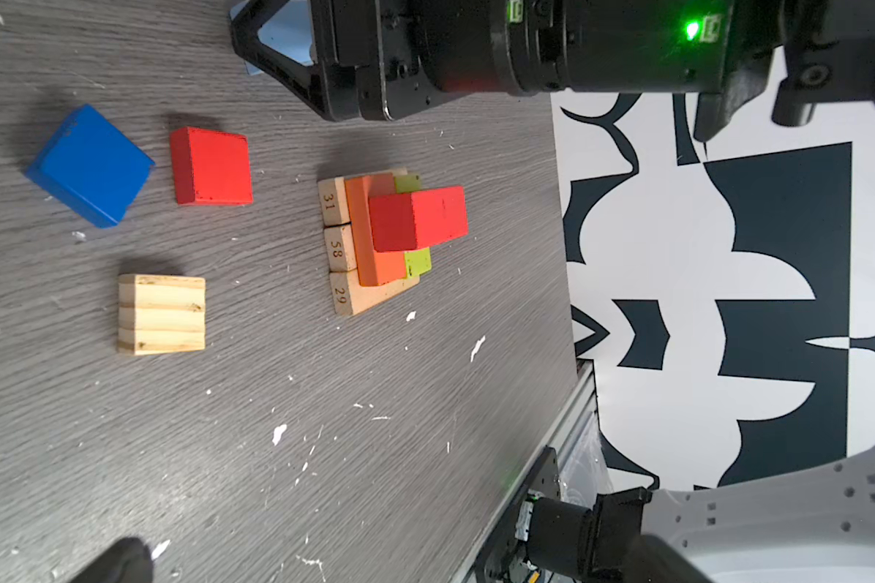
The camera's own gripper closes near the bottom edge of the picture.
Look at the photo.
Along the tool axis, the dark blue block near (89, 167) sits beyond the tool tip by 11.2 cm.
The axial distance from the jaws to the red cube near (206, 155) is 15.1 cm.
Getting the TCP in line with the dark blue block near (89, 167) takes 10.1 cm left and 4.5 cm up.
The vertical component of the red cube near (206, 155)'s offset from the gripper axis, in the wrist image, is 4.0 cm up.
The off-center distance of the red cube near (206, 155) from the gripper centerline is 7.2 cm left.
